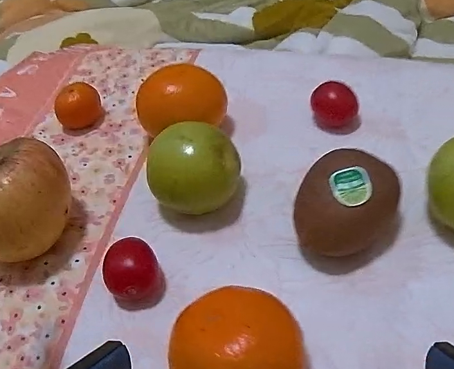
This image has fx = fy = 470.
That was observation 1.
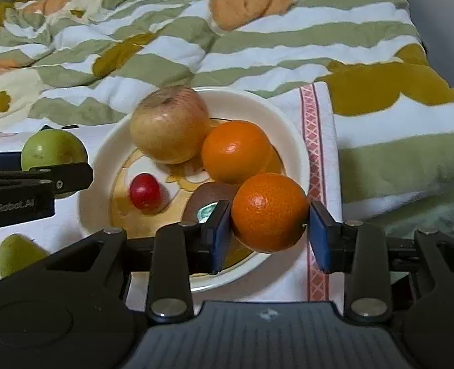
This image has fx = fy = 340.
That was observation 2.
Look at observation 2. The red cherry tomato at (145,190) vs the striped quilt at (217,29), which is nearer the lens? The red cherry tomato is nearer the lens.
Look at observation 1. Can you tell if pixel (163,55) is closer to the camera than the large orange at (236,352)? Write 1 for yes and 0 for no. 0
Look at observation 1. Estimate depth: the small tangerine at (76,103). Depth: 33.9 cm.
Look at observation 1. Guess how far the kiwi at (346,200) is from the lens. I'd estimate 22.7 cm.
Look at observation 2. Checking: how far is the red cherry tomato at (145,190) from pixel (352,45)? approx 55.9 cm
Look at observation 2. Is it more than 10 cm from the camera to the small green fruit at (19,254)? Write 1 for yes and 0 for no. 1
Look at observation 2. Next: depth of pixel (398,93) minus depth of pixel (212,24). -32.0 cm.
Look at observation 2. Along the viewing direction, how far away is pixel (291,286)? Close to 24.4 cm.
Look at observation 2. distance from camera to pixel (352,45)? Looks like 63.2 cm.
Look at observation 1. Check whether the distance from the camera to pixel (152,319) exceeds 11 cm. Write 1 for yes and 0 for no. 1
